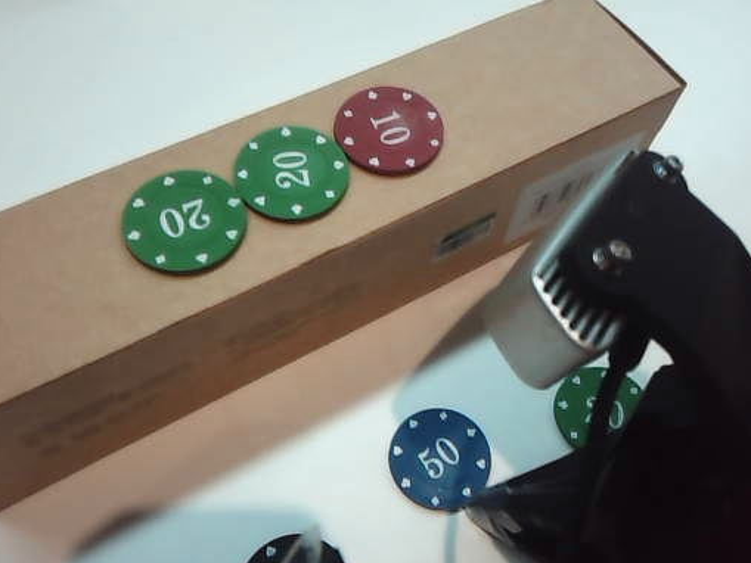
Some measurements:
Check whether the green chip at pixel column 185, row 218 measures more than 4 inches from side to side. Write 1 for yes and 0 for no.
0
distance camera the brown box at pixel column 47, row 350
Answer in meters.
0.195 meters
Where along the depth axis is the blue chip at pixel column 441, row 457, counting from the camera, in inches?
10.0 inches
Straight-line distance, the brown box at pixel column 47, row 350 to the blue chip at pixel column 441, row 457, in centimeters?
14.1 centimeters
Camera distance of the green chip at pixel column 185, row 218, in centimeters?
21.4 centimeters
